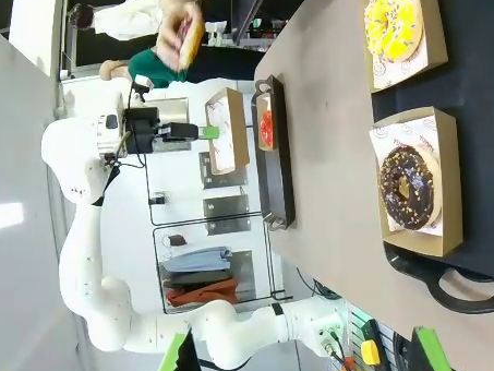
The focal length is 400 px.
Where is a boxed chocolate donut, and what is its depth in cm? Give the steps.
Location: (416, 141)
Edge pixels: (411, 110), (422, 253)
Span in the image = √((422 − 411)² + (253 − 110)²) = 143 px
Actual span ≈ 14.7 cm
Depth = focal length × actual span ÷ span in the image = 400 × 14.7 ÷ 143 = 41.1 cm
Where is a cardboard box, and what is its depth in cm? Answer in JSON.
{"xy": [386, 73], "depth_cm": 41.7}
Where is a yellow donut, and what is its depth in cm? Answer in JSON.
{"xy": [392, 15], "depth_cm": 38.0}
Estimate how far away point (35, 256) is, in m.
3.092
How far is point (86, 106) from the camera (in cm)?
398.5
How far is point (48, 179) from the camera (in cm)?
356.4
